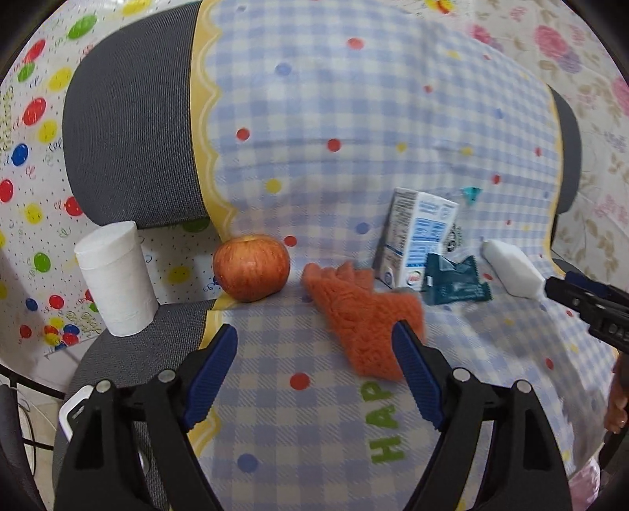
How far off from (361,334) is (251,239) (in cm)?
14.5

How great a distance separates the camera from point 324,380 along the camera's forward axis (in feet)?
0.573

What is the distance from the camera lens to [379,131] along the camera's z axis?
0.663ft

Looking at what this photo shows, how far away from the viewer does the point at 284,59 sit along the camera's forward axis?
0.529 ft

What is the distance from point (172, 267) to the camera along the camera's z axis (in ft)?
1.311

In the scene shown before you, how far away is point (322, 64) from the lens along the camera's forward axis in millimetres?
167

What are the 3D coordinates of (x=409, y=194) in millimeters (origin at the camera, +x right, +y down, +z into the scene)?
(95, -70, 219)

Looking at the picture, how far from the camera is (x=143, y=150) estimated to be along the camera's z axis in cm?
17.3

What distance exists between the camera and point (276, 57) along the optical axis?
16.0 centimetres

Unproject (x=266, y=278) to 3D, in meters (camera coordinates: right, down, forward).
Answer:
(-0.045, 0.012, 0.232)

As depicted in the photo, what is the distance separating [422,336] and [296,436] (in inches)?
4.80

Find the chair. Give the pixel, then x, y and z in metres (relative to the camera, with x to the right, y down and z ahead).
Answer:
(129, 129), at (-0.181, -0.133, 0.158)

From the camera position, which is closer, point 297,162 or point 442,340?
point 442,340

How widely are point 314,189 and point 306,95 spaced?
0.308 feet

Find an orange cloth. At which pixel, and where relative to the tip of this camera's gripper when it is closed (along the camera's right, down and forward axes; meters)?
(362, 314), offset (0.038, 0.004, 0.053)

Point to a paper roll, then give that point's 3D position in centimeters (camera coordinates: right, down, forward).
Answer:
[113, 278], at (-18.5, 1.3, 16.8)

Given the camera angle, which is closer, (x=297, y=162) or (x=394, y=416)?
(x=394, y=416)

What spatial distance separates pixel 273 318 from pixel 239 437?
11.8cm

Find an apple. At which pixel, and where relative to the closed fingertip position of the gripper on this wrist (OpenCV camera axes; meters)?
[252,267], offset (-0.058, -0.033, 0.096)

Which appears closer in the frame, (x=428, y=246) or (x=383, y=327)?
(x=383, y=327)

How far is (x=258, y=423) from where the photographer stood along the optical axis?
0.481 feet
